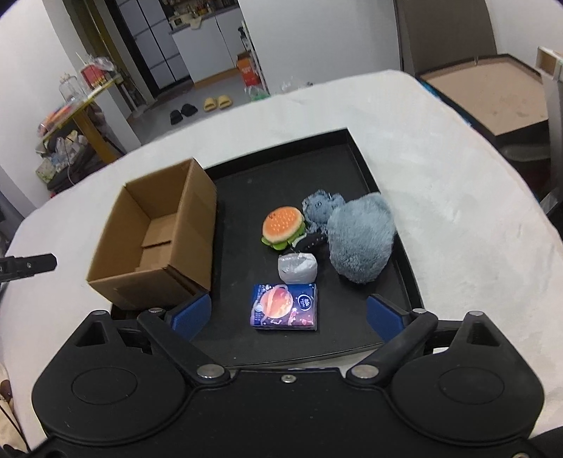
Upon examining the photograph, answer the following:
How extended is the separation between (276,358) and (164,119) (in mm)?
2417

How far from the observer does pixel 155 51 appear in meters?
2.287

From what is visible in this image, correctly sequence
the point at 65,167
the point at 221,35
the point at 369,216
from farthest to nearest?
1. the point at 221,35
2. the point at 65,167
3. the point at 369,216

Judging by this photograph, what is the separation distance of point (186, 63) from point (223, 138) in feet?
7.599

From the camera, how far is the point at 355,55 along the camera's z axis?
4.242ft

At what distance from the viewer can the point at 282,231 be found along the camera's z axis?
31.9cm

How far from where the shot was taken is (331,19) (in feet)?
3.629

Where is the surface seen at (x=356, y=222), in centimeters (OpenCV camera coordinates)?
(6.7, -1.0, 24.5)

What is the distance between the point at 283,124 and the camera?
544 millimetres

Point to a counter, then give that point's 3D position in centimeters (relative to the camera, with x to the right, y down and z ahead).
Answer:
(440, 169), at (23.4, -9.6, 34.3)

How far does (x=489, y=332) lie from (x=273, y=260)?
0.274 metres

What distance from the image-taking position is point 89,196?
2.138 ft

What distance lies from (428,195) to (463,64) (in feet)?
1.801

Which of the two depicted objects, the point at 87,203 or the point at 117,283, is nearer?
the point at 117,283

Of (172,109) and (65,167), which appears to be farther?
(172,109)

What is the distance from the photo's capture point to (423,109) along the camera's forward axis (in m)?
0.448

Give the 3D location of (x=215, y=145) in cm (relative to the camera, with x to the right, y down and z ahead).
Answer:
(-16.4, -20.2, 57.1)

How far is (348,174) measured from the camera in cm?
38.5
